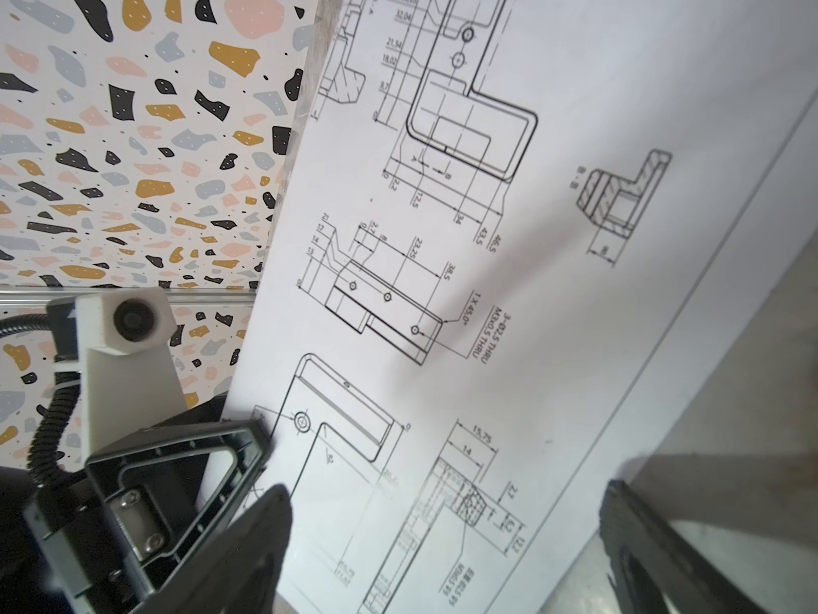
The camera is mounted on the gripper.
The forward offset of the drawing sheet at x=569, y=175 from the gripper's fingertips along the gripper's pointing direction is 0.039 m.
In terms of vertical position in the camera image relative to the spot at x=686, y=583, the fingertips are further up.
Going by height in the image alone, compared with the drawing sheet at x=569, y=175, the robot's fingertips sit lower.
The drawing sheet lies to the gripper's right.
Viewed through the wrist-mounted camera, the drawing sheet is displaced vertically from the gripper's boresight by 0.074 m up.
